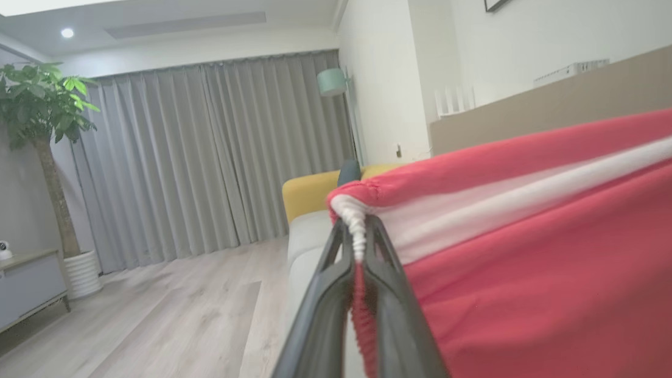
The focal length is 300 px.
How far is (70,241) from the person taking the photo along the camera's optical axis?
263.2cm

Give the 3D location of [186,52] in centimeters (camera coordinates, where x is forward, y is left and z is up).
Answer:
(330.5, 159.6, 146.9)

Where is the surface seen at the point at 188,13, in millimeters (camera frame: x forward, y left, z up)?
(2916, 1397, 1671)

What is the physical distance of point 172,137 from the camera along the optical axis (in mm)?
3397

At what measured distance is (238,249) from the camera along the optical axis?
3406 millimetres

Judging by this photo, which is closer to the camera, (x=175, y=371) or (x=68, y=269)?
(x=175, y=371)

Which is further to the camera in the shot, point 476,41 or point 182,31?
point 182,31

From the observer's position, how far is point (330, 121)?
144.31 inches

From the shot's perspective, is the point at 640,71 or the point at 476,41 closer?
the point at 640,71

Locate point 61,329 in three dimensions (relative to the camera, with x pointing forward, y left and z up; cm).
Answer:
(197.2, 182.4, -92.9)

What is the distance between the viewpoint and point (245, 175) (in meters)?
3.538

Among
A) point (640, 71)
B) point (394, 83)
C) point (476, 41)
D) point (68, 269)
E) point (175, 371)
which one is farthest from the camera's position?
point (68, 269)

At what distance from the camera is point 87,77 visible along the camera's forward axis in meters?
3.182

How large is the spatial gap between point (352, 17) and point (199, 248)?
292.9cm

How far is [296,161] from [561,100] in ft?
9.810

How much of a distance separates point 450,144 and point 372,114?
1324mm

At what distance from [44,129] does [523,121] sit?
345.1cm

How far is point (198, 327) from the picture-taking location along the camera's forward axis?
1658 millimetres

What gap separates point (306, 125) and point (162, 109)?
1568mm

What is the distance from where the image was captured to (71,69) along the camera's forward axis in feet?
10.361

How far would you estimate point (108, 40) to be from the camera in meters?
3.124

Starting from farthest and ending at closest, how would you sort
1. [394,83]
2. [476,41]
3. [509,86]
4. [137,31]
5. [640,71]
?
[137,31]
[394,83]
[476,41]
[509,86]
[640,71]

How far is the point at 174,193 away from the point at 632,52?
3.784m
